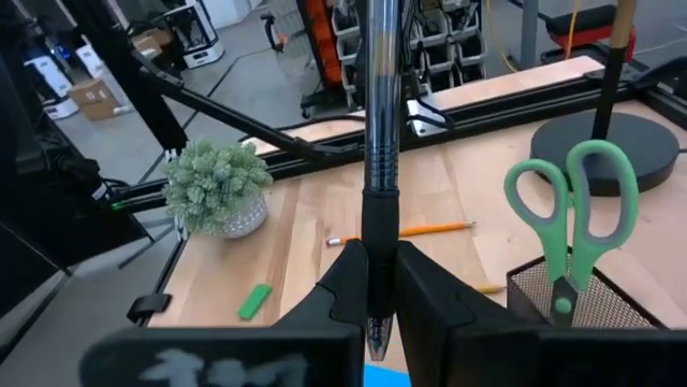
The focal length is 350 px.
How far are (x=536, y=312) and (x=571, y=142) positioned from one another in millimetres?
297

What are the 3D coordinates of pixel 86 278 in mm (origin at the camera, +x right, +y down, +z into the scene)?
(-1571, 501, 2090)

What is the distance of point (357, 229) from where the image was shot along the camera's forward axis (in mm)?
475

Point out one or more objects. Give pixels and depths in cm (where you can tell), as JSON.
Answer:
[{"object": "dark pen", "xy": [381, 141], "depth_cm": 9.9}, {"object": "scissors", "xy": [574, 204]}, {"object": "black mesh organizer", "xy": [584, 297]}, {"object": "plant ball", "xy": [217, 186], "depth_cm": 45.7}]

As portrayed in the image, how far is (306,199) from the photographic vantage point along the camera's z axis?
560mm

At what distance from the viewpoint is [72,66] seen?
13.797 ft

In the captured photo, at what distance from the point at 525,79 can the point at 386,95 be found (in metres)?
0.663

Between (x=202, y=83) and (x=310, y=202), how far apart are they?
4310 millimetres

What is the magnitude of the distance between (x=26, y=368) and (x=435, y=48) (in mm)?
2709

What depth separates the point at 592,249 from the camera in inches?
8.92

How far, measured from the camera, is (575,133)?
18.01 inches

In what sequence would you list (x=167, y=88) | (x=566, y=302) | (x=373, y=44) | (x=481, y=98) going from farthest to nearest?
(x=481, y=98)
(x=167, y=88)
(x=566, y=302)
(x=373, y=44)

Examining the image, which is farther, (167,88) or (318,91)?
(318,91)

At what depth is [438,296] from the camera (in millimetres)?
69

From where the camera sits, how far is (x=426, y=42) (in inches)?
78.94

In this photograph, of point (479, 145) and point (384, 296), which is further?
point (479, 145)

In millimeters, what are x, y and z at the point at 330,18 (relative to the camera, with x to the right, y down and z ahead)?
(-100, -1186, 2317)

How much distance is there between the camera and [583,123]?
47.0 centimetres
